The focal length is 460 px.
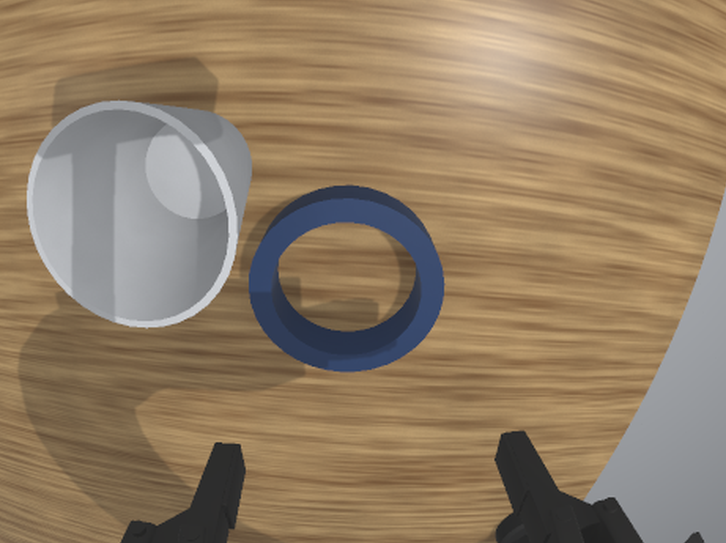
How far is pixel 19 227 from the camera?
0.757 feet

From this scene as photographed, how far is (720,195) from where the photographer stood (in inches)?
9.04

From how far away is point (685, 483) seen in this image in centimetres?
167.4

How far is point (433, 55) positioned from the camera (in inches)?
7.90

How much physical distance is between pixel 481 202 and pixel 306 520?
0.983 feet

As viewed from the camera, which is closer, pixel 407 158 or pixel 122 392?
pixel 407 158

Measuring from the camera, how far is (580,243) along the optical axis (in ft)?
0.800

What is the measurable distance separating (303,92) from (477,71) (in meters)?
0.086

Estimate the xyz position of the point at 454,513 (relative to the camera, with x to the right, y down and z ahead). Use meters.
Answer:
(0.082, 0.209, 0.352)

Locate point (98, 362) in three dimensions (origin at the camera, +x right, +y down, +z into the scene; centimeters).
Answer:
(-18.4, 6.3, 27.6)

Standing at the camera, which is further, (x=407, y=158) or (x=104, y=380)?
(x=104, y=380)

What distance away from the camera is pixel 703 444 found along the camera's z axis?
5.077ft

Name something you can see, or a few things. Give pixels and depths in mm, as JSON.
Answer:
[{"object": "cup", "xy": [139, 208], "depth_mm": 209}]

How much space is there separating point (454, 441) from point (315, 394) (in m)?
0.109

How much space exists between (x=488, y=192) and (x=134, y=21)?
0.669 feet

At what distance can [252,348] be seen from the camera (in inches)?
10.67

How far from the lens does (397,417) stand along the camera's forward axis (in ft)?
0.977
